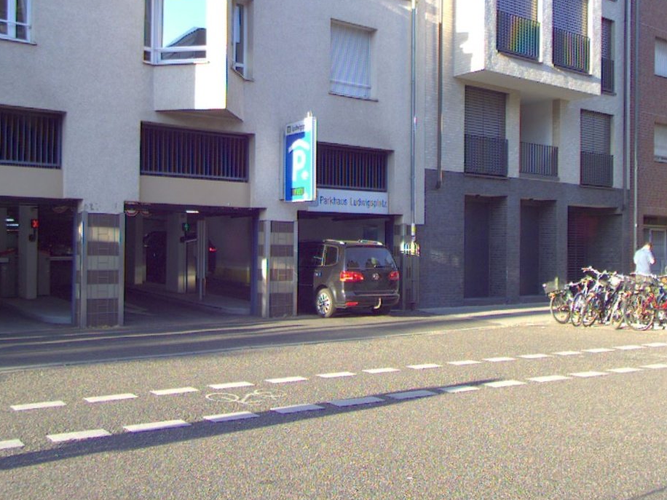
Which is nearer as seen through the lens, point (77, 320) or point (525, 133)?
point (77, 320)

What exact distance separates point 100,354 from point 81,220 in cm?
355

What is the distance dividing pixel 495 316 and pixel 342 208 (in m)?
4.22

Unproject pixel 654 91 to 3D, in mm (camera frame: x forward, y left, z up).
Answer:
(25063, -10820, 5174)

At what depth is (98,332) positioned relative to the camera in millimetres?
11544

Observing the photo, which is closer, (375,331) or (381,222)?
(375,331)

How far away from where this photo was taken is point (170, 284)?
19.2 metres

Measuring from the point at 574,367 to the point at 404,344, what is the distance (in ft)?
9.23

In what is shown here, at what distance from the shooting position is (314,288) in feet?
51.5

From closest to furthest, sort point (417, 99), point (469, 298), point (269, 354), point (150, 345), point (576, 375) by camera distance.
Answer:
point (576, 375) < point (269, 354) < point (150, 345) < point (417, 99) < point (469, 298)

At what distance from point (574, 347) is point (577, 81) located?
1154 centimetres

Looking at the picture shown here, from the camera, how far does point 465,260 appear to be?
20.1 meters

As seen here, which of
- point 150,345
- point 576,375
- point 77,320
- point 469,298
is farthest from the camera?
point 469,298

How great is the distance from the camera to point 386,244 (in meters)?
18.0

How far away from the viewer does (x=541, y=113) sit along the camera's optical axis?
2195 centimetres

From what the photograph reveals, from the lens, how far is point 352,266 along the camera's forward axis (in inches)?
601

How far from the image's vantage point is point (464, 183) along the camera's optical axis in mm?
19186

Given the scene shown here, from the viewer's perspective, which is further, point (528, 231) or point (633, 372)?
point (528, 231)

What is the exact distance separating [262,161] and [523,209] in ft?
31.9

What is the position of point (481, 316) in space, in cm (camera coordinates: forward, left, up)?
(1559, -313, -137)

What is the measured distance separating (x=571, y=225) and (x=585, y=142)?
10.1 ft

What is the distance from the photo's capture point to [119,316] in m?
13.7

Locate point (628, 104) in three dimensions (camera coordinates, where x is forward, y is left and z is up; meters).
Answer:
(24.04, -9.53, 4.55)
